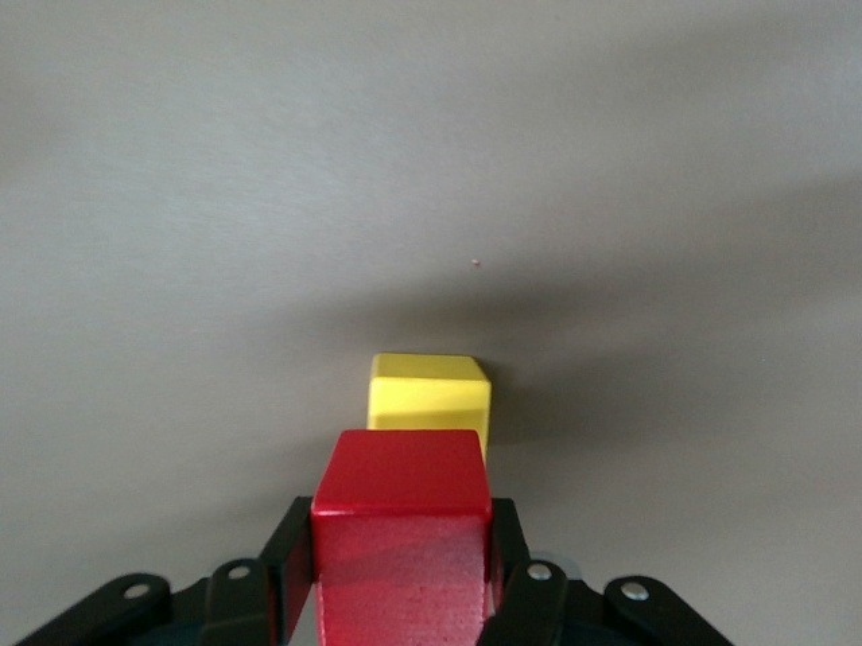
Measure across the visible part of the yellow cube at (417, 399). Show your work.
Actual size ≈ 5.2 cm
Opposite edges: (368, 394), (490, 408)
Apparent size = √((490 − 368)² + (408 − 394)²) = 123 px
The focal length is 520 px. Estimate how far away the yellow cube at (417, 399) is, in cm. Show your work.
Depth = focal length × actual size ÷ apparent size = 520 × 5.2 ÷ 123 = 22.0 cm
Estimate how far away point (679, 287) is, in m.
0.268
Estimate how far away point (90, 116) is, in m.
0.231
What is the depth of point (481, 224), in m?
0.254
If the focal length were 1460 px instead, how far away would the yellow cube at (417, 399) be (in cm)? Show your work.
Depth = focal length × actual size ÷ apparent size = 1460 × 5.2 ÷ 123 = 61.7 cm
